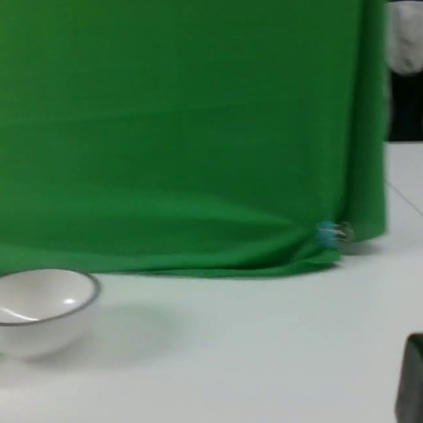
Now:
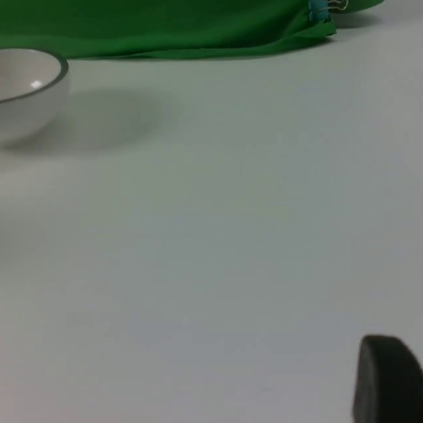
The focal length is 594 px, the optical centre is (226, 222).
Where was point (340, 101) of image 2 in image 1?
[347, 327]
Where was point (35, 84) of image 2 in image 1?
[69, 301]
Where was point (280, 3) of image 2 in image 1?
[292, 233]
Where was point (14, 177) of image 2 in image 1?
[37, 392]
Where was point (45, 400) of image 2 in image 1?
out of view
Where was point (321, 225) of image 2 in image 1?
out of view
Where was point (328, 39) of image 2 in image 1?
[335, 265]
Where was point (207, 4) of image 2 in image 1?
[227, 231]
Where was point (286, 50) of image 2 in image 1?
[297, 274]
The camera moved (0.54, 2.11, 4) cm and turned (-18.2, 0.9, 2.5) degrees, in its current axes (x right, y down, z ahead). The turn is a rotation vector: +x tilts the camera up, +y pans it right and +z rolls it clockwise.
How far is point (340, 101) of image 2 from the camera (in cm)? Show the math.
Match in image 1: (347, 327)
Lens distortion: small
Without the rotation = (347, 327) rotated by (18.2, -0.9, -2.5) degrees = (337, 132)
Disparity in y = 132 - 101 = 31 px
Pixels from centre = 132 - 222 = -90 px
Depth = (focal length · move down - pixels from centre · move ahead) / disparity = (594 · 2.11 - (-90) · 4) / 31 = (1253.34 - (-360)) / 31 = 1613.34 / 31 = 52.0 cm
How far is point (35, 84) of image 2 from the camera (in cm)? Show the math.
Match in image 1: (69, 301)
Lens distortion: small
Without the rotation = (69, 301) rotated by (18.2, -0.9, -2.5) degrees = (57, 118)
Disparity in y = 118 - 84 = 34 px
Pixels from centre = 118 - 222 = -104 px
Depth = (focal length · move down - pixels from centre · move ahead) / disparity = (594 · 2.11 - (-104) · 4) / 34 = (1253.34 - (-416)) / 34 = 1669.34 / 34 = 49.1 cm
